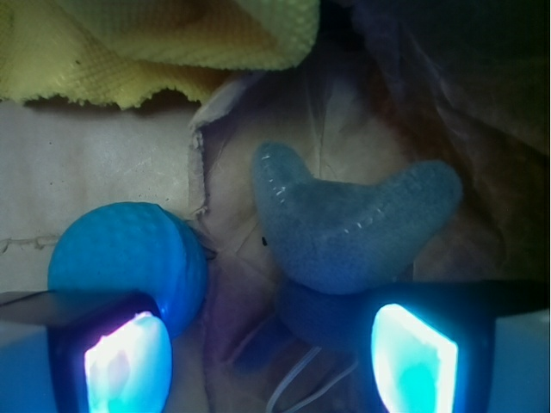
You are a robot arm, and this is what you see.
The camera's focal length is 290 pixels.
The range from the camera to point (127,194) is 3.8in.
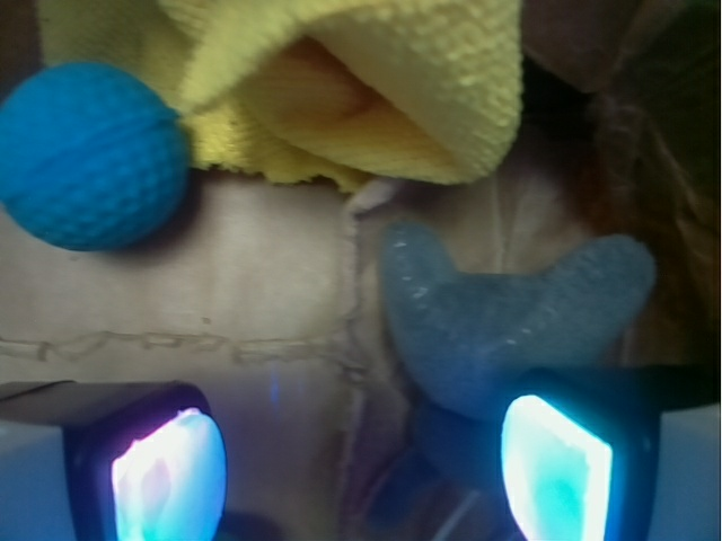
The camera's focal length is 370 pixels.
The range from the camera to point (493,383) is 3.0in.
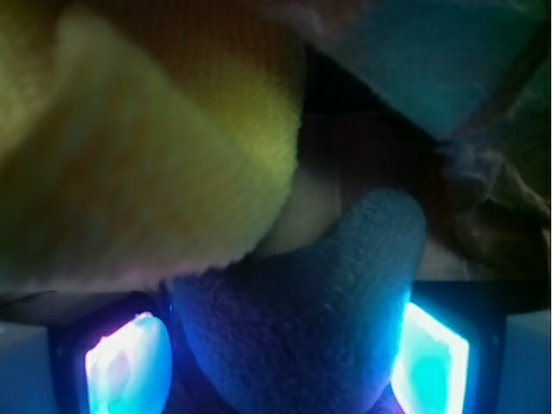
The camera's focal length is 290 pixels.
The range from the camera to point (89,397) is 1.9in.
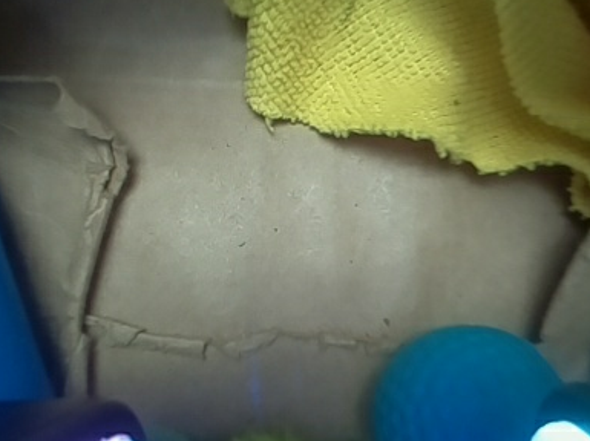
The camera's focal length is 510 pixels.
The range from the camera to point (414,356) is 3.9in.
